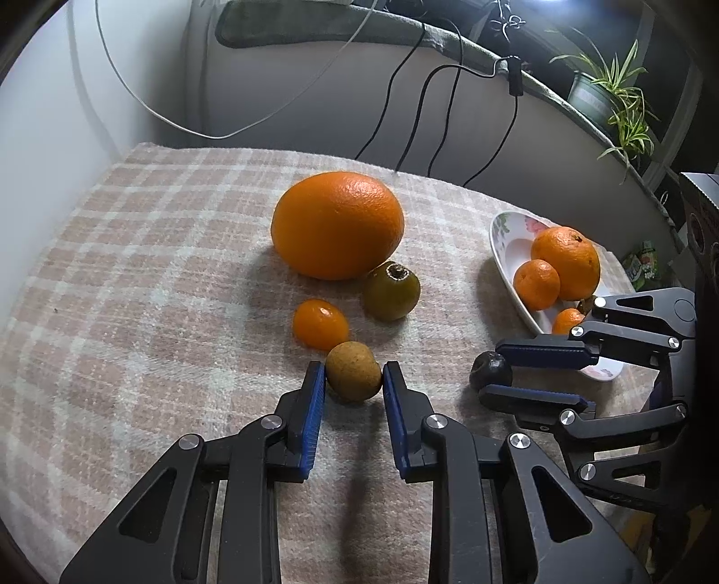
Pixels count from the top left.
> Need depth of the point at <394, 244> from the camera. Report lengths in cm. Just the number.
15.1
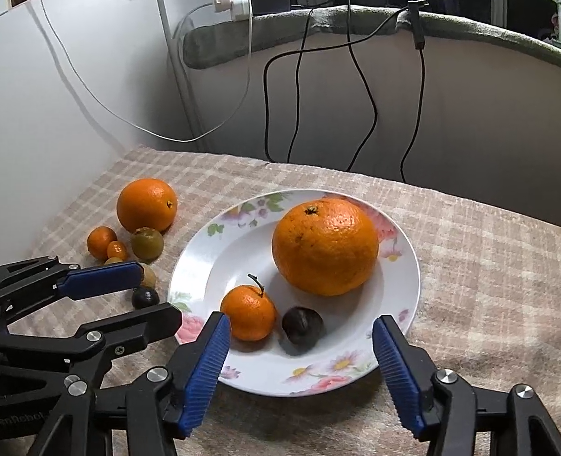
> Need depth of the point at <228, 165> from the camera. Report lengths in cm. Just the number.
36.7
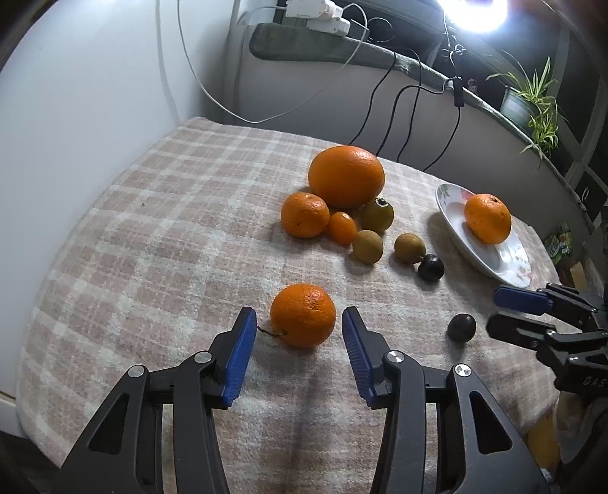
> Need depth of the point at <443, 284> from the camera. Report lengths in cm. Just the number.
18.6
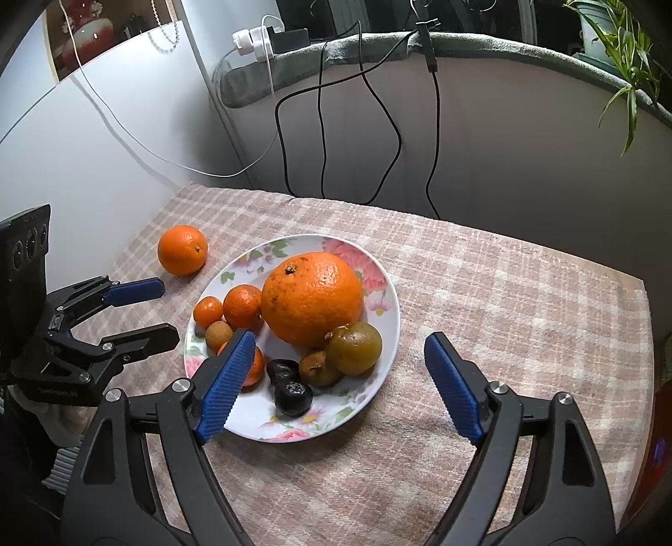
> Need depth of the point at <408, 313> from the camera. Report lengths in cm. Just the number.
19.5
